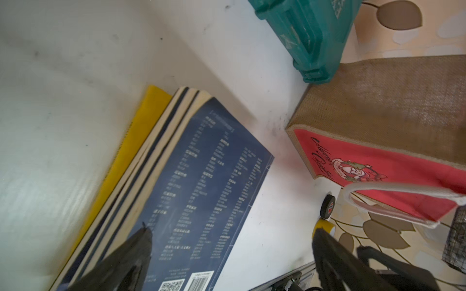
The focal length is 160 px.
Q1. Considering only horizontal position, should the canvas bag at (x=377, y=125) be moved right or left to be centred in the frame?
A1. Left.

Q2. Hey, is the book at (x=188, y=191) off to the right of your fingertips?
A2. No.

Q3. Would 8.1 cm of travel straight ahead put the fingertips short of the canvas bag at (x=377, y=125)?
A3. Yes.

Q4. Toward the canvas bag at (x=377, y=125): does the book go closer to the camera or farther from the camera?
A4. Farther.

Q5. To drag the book across to the canvas bag at (x=377, y=125), does it go up or down in the image?
A5. Up.

